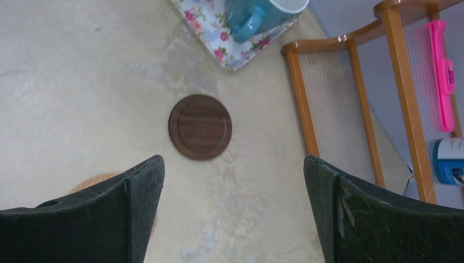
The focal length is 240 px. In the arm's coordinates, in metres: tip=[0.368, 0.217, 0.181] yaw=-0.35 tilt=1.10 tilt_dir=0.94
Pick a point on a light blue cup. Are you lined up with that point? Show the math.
Light blue cup: pixel (253, 16)
Spot straight below the gripper: (169, 162)
Gap right in the picture ~ 0.067 m
Gap up in the picture ~ 0.166 m
Picture right, in the arm's axes = (cos(yaw), sin(yaw)) = (cos(-0.35), sin(-0.35)) = (0.939, -0.343)
Picture up, in the arm's axes = (-sin(yaw), cos(yaw)) = (0.343, 0.939)
Move = gap right * picture right + gap up * picture up = 0.067 * (0.939, -0.343) + 0.166 * (0.343, 0.939) = (0.120, 0.133) m
Target = tip + move = (0.368, 0.217) + (0.120, 0.133) = (0.488, 0.350) m
Length of the move = sqrt(0.120**2 + 0.133**2) = 0.179 m
Lined up (within 0.02 m)? 0.179 >= 0.02, so no
